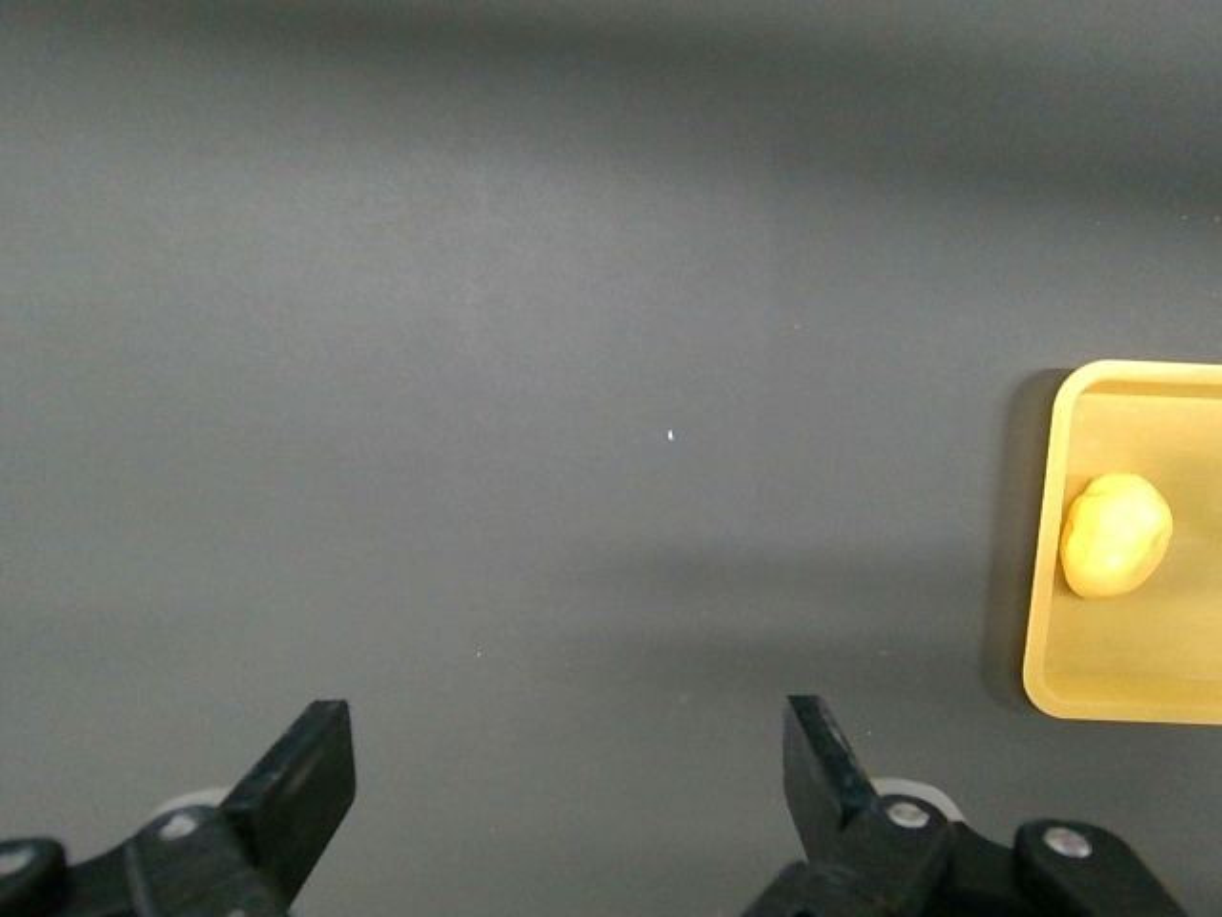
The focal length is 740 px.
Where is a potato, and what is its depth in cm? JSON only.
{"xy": [1117, 537], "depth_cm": 50.5}
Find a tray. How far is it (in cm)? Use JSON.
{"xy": [1070, 677], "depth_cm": 55.9}
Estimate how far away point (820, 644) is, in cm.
55.8
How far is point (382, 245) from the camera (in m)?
0.53
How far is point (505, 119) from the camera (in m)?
0.52
